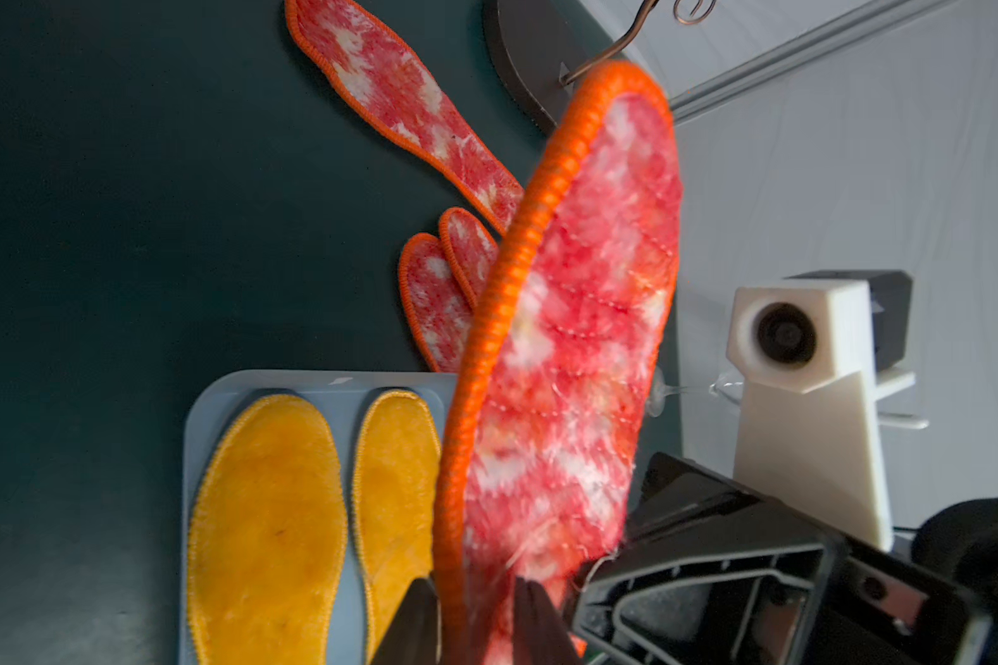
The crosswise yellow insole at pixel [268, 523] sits 6.7in from the gripper's fingertips.
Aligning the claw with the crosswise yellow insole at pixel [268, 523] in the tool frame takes 4.3in left and 3.2in down.
